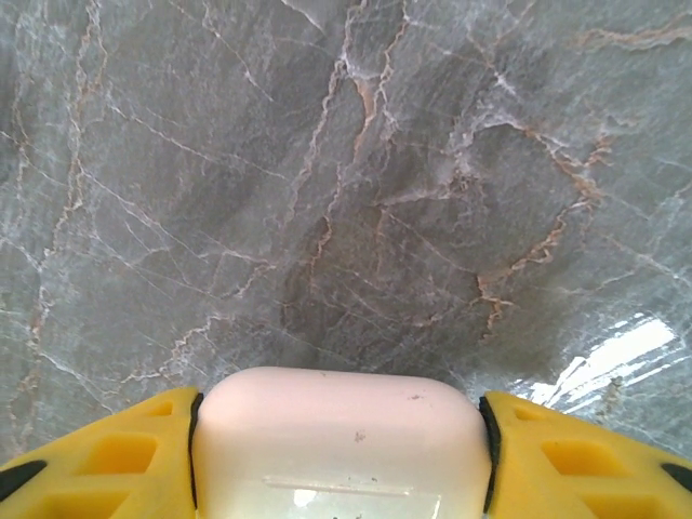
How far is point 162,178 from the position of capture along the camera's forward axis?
110 millimetres

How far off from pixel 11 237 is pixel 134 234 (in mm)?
47

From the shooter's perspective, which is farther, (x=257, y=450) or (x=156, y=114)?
(x=156, y=114)

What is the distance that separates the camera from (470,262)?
96 millimetres

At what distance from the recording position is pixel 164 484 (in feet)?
0.211

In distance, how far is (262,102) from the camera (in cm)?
9.7

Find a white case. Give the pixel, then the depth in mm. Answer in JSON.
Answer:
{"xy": [341, 423], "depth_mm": 74}

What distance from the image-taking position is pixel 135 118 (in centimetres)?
10.6

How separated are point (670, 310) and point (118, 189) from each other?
137 mm

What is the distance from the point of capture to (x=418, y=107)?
0.291 ft

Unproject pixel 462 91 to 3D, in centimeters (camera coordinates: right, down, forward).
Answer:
(2.3, -3.4, 8.6)

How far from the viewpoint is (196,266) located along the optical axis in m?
0.116

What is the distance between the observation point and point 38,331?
0.141 meters

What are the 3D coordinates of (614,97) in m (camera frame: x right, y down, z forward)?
(0.050, -0.030, 0.079)

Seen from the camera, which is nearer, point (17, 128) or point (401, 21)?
point (401, 21)
